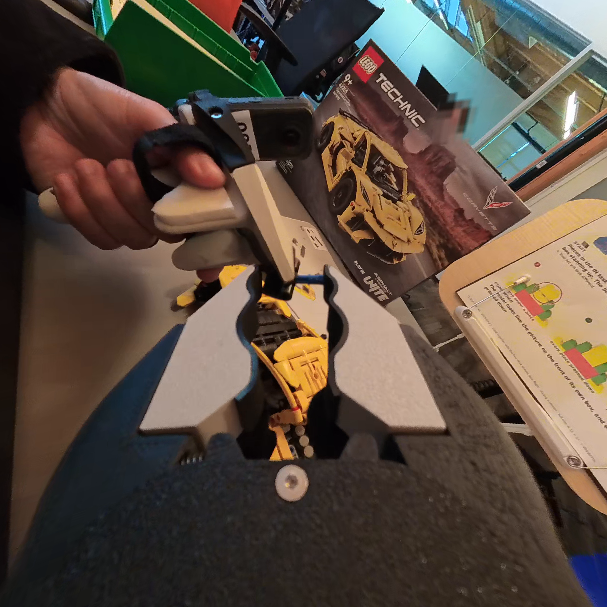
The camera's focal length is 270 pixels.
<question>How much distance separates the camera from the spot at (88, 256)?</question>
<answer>22.1 centimetres</answer>
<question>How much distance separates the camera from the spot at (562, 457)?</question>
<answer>31.8 centimetres</answer>
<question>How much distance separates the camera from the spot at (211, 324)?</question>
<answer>9.3 centimetres</answer>
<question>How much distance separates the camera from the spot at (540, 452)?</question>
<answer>236.5 centimetres</answer>
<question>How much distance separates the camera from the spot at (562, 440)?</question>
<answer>31.9 centimetres</answer>
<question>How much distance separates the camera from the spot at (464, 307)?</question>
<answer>37.9 centimetres</answer>
